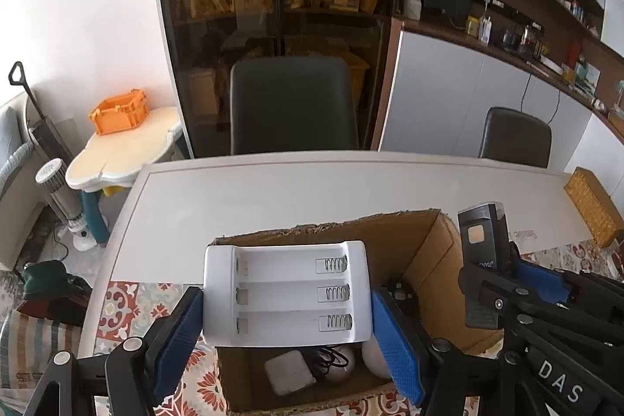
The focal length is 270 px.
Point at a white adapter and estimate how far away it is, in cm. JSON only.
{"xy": [266, 296], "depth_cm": 11.2}
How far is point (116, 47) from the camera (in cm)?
99.4
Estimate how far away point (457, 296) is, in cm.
23.2
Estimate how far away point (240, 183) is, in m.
0.504
